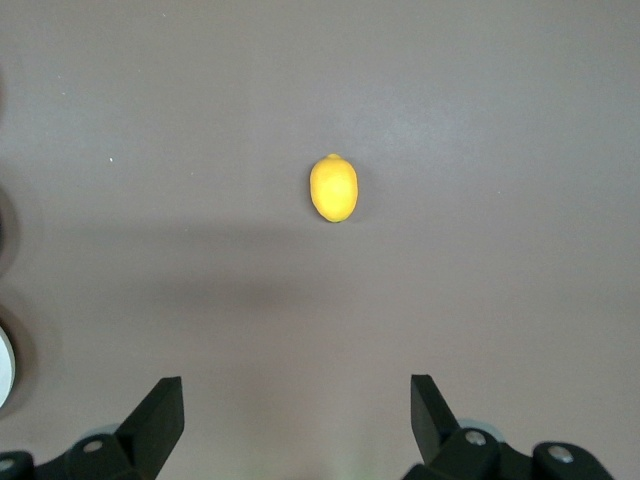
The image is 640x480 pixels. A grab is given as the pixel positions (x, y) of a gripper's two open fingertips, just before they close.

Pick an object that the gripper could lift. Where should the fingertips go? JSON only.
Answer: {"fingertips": [[304, 188], [364, 189]]}

